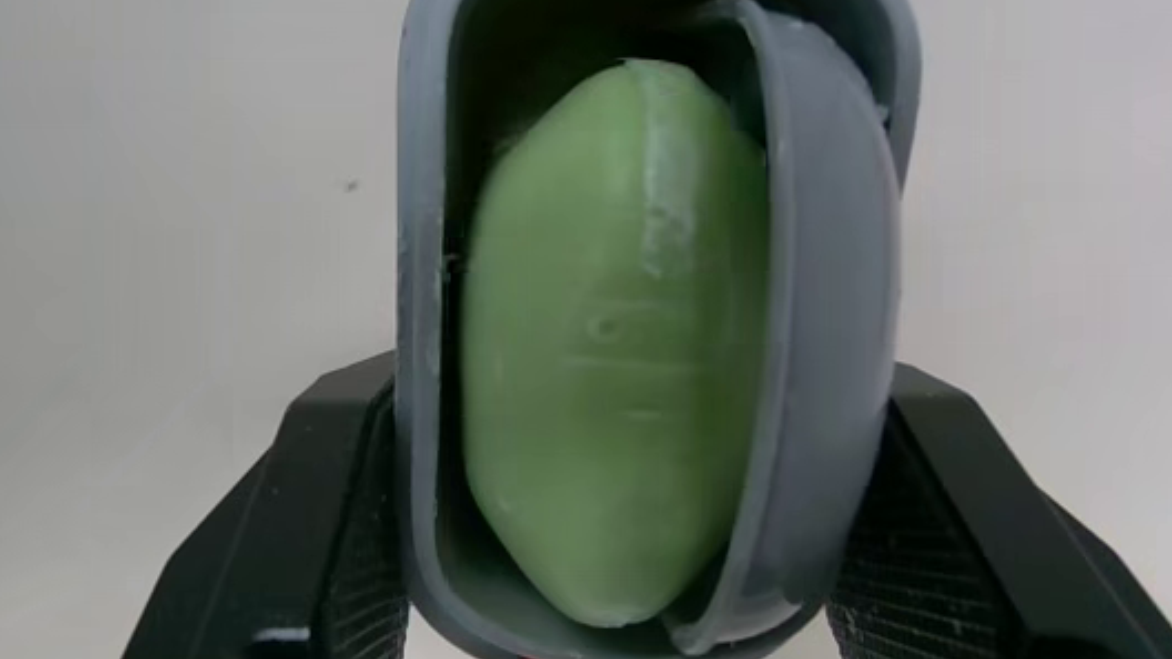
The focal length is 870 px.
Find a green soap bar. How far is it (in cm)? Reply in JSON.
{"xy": [615, 345], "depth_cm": 6.2}
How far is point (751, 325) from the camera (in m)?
0.06
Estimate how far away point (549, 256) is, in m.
0.06
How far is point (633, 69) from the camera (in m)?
0.06
